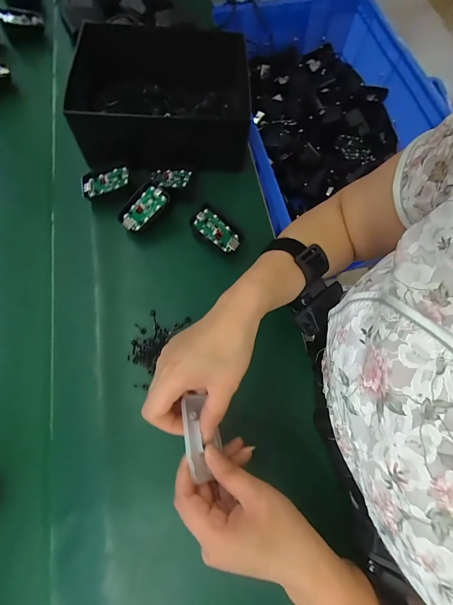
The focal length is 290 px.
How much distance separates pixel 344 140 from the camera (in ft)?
2.099

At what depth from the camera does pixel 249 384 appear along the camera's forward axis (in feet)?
1.233

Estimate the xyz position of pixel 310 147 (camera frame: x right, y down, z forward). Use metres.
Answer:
(0.174, -0.318, 0.604)

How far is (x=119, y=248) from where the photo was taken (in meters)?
0.405

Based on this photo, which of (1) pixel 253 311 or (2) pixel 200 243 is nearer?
(1) pixel 253 311

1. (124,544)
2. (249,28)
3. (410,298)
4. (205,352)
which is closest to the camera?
(410,298)

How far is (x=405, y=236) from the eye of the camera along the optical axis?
201mm

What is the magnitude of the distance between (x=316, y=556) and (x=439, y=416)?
5.16 inches

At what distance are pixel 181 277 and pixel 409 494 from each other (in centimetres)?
31.1

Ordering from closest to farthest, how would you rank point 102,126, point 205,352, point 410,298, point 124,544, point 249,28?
point 410,298, point 205,352, point 124,544, point 102,126, point 249,28

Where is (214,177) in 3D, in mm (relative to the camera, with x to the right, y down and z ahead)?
(-18, -188, 441)

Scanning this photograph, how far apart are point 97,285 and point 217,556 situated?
0.999 ft

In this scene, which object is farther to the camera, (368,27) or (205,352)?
(368,27)

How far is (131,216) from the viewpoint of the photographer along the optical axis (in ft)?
1.264

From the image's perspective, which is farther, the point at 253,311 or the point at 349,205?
the point at 349,205

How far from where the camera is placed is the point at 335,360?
0.233m

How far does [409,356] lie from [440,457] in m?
0.056

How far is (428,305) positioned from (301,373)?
8.82 inches

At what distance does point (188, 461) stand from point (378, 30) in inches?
36.50

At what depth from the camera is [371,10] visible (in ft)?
2.146

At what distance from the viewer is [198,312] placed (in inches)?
14.69

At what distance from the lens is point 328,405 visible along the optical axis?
0.989 feet

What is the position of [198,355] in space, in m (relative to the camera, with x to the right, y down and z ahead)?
(-0.022, 0.041, 0.227)
